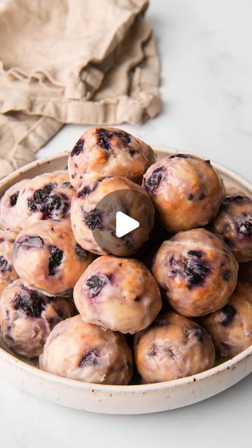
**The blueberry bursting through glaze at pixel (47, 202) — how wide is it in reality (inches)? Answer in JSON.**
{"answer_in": 0.8}

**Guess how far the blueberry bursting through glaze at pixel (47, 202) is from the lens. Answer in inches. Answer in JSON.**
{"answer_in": 18.0}

